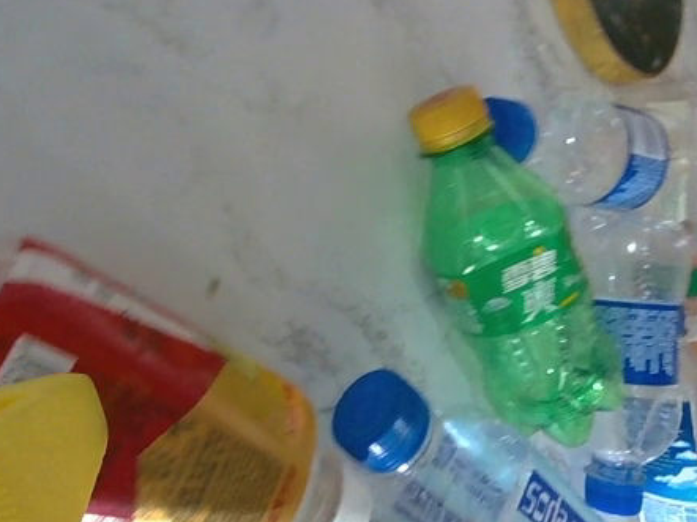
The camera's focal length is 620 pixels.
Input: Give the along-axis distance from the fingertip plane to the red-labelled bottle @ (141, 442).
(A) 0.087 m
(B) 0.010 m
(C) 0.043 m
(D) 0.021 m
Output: (D)
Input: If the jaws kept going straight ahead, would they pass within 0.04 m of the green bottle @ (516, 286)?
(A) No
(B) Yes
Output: (A)
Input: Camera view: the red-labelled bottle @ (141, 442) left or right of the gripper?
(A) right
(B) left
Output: (B)
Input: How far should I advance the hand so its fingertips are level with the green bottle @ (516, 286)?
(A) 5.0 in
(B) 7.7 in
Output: (A)
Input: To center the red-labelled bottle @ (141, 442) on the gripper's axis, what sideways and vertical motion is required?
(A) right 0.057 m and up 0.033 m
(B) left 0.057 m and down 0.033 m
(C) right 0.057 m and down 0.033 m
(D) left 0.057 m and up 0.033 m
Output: (B)
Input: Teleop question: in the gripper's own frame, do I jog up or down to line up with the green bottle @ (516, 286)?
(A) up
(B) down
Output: (B)
